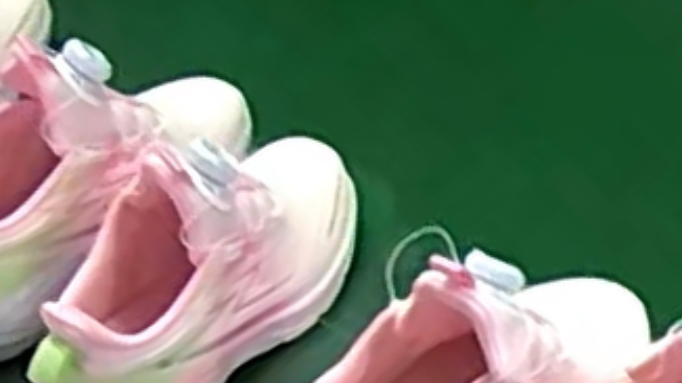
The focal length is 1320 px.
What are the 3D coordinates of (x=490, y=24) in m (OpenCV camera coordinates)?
(0.109, -0.122, 0.979)

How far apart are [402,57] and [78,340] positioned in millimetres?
390

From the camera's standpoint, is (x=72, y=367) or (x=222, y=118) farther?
(x=222, y=118)

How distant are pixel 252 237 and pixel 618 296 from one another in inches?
8.17

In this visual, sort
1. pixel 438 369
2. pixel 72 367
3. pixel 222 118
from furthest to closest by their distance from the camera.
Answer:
pixel 222 118 → pixel 438 369 → pixel 72 367

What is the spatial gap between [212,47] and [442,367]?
1.019 feet

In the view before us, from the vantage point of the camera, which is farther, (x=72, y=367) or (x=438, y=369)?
(x=438, y=369)

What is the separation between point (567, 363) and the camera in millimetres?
661

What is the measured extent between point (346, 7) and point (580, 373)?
37.3 centimetres

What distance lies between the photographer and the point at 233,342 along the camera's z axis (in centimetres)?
69.4

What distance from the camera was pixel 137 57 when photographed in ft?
2.952

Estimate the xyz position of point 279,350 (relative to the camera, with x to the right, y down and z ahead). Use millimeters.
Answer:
(-35, 91, 745)

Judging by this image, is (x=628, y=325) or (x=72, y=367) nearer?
(x=72, y=367)

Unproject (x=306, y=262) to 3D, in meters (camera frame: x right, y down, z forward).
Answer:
(-0.019, 0.040, 0.740)

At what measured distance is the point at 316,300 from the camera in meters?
0.751

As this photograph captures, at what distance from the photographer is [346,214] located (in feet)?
2.537

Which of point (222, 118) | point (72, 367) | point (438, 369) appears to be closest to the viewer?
point (72, 367)

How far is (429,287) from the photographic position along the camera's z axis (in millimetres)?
613

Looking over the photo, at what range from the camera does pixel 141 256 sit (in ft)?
2.377

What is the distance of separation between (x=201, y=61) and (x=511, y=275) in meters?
0.355

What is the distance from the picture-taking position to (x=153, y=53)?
900 mm

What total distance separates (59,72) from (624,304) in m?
0.332

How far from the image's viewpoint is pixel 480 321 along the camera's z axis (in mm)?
599
